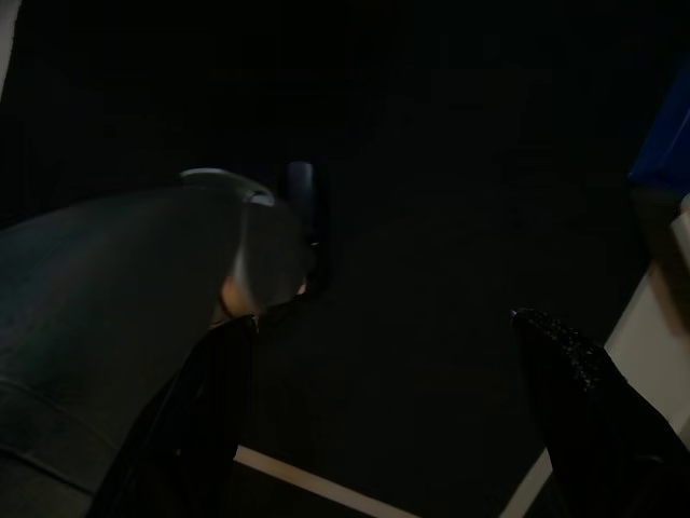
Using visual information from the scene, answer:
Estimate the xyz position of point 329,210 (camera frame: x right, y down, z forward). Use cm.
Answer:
(-2.1, -5.6, 57.6)

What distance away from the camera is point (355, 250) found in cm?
57.9

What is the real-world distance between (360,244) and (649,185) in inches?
13.80

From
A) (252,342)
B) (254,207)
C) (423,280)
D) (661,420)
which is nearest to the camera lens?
(661,420)

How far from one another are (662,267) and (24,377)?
629mm

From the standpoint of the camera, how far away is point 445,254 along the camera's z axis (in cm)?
56.8

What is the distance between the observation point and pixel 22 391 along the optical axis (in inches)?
3.57

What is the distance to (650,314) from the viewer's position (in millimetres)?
540

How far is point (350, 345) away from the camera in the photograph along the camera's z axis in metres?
0.600

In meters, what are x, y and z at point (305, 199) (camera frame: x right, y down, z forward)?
(-0.050, -0.069, 0.548)

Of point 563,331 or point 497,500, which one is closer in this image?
point 563,331

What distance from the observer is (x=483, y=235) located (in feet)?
1.841

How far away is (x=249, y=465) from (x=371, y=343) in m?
0.274

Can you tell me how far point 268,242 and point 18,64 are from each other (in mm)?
538

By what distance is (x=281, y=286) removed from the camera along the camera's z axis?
0.296 m

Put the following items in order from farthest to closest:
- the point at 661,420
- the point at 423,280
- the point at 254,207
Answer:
1. the point at 423,280
2. the point at 254,207
3. the point at 661,420

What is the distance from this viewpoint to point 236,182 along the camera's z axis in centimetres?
33.4

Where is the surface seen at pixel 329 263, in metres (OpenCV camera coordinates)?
(-0.021, 0.013, 0.584)

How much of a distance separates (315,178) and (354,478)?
453mm

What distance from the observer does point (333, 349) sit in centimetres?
60.4

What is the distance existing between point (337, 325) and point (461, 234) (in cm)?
20.4

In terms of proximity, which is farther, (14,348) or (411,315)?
(411,315)

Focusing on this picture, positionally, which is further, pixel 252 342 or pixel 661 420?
pixel 252 342
